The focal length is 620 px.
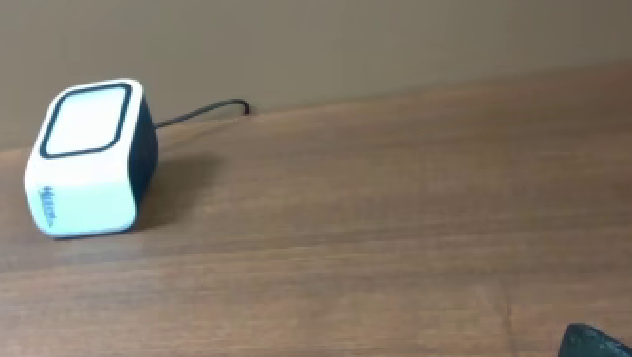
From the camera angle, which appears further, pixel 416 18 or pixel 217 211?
pixel 416 18

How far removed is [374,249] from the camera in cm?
42.3

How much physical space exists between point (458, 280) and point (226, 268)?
153 mm

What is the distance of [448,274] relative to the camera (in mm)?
391

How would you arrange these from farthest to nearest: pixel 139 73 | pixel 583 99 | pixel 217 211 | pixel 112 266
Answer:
pixel 139 73 > pixel 583 99 > pixel 217 211 > pixel 112 266

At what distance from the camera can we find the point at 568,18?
585mm

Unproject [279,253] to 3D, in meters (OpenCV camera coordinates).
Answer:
(-0.026, 0.052, 0.435)

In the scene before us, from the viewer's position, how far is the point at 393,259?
0.412m

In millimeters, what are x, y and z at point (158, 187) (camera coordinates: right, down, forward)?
(-142, 7, 544)

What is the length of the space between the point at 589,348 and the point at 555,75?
55.9 cm

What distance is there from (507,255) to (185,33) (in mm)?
375

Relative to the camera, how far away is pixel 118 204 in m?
0.475

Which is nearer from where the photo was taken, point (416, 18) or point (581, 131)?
point (581, 131)

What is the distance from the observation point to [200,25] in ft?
1.959

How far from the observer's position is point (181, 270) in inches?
17.10

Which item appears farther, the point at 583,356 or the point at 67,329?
the point at 67,329

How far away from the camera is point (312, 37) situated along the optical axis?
601mm

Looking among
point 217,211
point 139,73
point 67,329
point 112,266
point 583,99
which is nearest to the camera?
point 67,329

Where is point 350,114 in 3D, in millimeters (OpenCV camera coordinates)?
(32, -63, 605)

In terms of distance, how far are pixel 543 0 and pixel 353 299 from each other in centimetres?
35.8

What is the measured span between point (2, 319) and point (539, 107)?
0.463 m

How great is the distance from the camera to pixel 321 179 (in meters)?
0.512

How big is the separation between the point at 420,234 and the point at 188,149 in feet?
0.885
